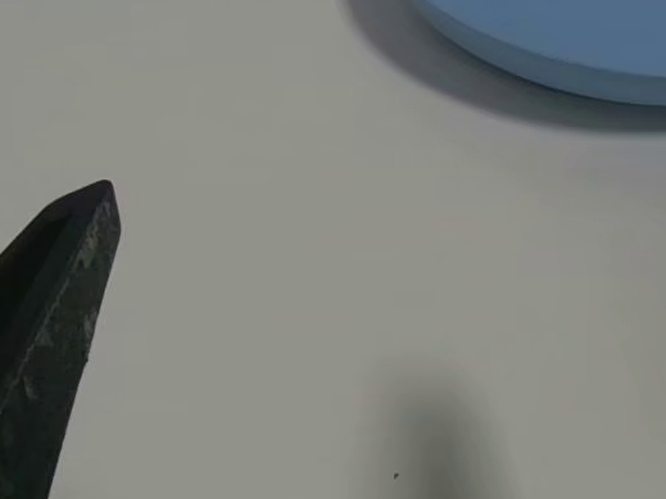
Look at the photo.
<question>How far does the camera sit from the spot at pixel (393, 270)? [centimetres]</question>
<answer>The spot at pixel (393, 270) sits about 22.7 cm away.</answer>
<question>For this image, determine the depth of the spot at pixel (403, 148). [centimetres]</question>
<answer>Looks like 26.1 cm.</answer>
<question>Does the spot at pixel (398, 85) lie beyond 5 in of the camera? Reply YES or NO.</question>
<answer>YES</answer>
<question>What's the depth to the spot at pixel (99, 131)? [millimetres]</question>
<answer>Estimated at 275 mm.</answer>
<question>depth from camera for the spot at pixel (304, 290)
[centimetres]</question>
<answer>The camera is 22.4 cm from the spot at pixel (304, 290).</answer>
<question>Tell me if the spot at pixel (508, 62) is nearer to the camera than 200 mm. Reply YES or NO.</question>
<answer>NO</answer>
